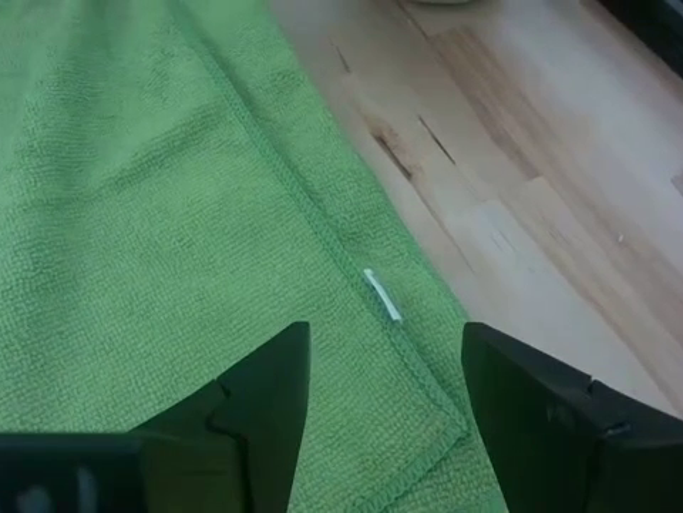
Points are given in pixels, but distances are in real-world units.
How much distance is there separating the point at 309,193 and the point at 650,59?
18.3cm

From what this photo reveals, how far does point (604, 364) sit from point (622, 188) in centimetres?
7.7

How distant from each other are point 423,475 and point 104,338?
111 millimetres

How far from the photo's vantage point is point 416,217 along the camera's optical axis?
0.181 m

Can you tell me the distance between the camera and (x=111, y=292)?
0.161 m

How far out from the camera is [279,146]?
19.4 cm

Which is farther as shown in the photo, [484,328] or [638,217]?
[638,217]

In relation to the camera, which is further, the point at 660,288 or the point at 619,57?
the point at 619,57

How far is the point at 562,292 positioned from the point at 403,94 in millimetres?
109

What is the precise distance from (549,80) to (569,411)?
0.639ft

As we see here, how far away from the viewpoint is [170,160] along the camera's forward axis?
0.189 meters

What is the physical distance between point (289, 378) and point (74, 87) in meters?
0.192

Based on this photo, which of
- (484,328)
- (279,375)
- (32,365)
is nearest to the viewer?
(279,375)

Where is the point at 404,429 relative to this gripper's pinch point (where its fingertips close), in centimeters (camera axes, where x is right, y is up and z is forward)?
(0.8, -3.3, 3.1)

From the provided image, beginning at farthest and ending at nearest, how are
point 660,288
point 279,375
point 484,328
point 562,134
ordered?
1. point 562,134
2. point 660,288
3. point 484,328
4. point 279,375

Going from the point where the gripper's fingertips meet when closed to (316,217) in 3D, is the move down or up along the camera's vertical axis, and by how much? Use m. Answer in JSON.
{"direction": "up", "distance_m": 0.034}

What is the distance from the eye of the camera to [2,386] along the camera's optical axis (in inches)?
5.76

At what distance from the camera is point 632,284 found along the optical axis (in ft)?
0.558

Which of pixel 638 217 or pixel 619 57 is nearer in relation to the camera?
pixel 638 217

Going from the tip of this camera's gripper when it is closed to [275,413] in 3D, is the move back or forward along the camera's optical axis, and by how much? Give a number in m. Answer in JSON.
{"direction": "back", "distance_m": 0.037}

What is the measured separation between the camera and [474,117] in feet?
0.670

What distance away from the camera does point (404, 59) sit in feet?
0.720

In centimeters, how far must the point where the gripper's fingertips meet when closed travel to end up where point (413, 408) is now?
4.5

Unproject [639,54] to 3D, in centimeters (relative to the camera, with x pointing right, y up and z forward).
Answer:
(14.6, 9.9, 22.4)

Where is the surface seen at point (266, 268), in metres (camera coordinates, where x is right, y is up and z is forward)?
(-0.027, -0.004, 0.169)

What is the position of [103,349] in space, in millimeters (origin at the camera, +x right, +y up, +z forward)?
(-79, -31, 152)

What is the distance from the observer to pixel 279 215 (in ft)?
0.586
